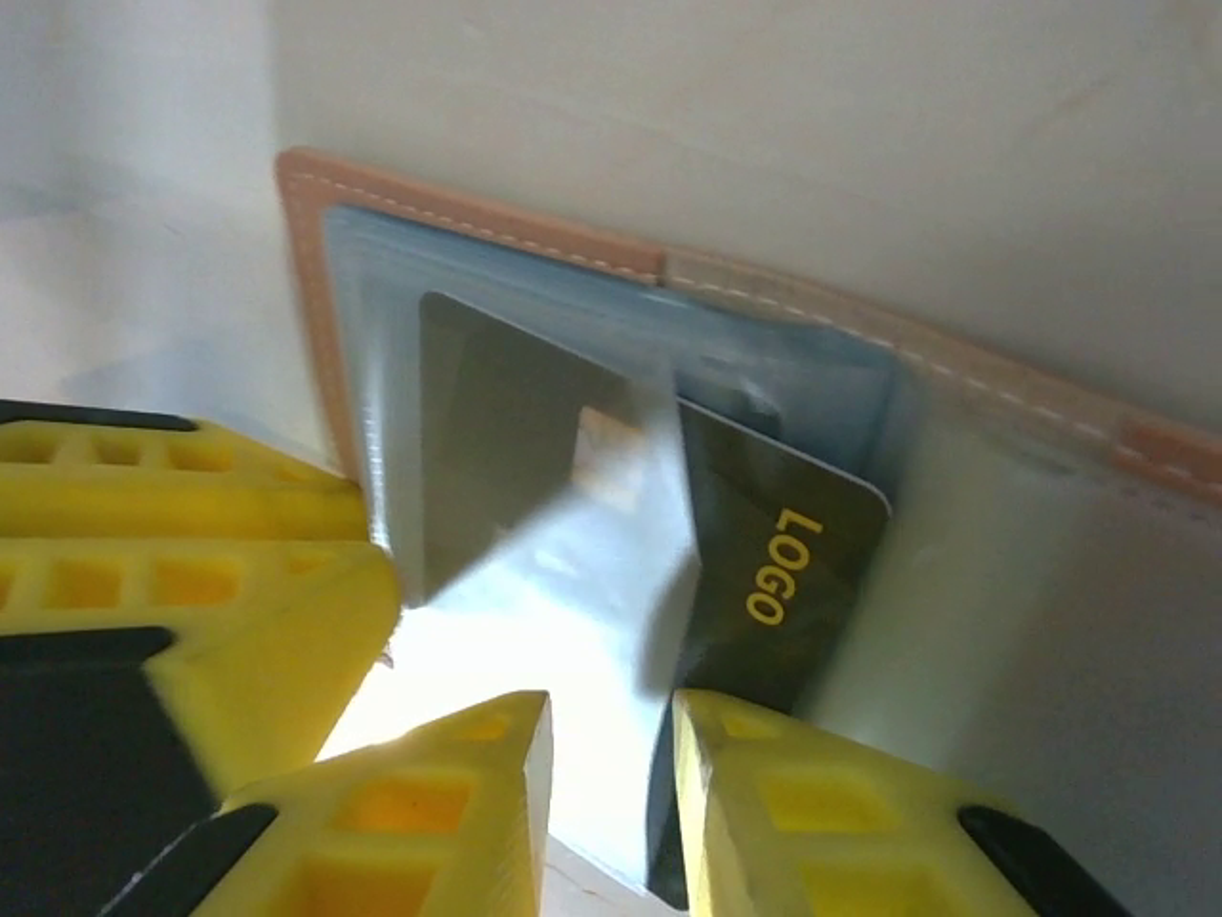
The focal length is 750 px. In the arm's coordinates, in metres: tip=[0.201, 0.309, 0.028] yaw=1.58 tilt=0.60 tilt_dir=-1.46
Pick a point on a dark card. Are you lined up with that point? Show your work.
Dark card: pixel (776, 556)
Spot straight below the gripper: (656, 681)
Offset right in the picture: about 0.013 m
Offset up in the picture: about 0.027 m
Picture right, in the arm's axes = (cos(yaw), sin(yaw)) = (cos(1.58), sin(1.58)) = (-0.009, 1.000)
Picture up, in the arm's axes = (-sin(yaw), cos(yaw)) = (-1.000, -0.009)
Move = offset right * picture right + offset up * picture up = 0.013 * (-0.009, 1.000) + 0.027 * (-1.000, -0.009) = (-0.027, 0.013) m
Goal = tip + move = (0.201, 0.309) + (-0.027, 0.013) = (0.174, 0.322) m
Length of the move = sqrt((-0.027)^2 + 0.013^2) = 0.030 m
Lined up (within 0.02 m)? 0.030 >= 0.02, so no
